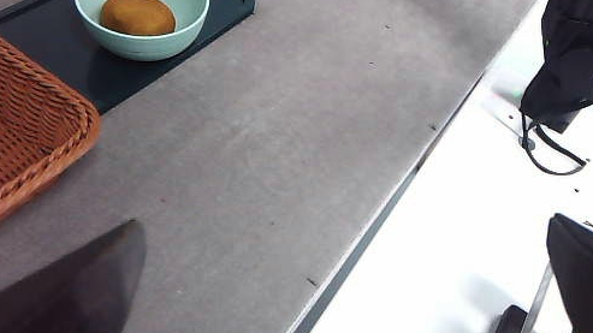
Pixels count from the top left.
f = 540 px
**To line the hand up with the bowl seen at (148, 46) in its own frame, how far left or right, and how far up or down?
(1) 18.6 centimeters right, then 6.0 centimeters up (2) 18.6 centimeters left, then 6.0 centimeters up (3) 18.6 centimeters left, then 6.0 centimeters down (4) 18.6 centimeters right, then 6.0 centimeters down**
(3) 18.6 centimeters left, then 6.0 centimeters down

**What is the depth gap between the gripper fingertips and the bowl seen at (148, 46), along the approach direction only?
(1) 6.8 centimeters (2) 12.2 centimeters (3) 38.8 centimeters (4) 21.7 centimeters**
(3) 38.8 centimeters

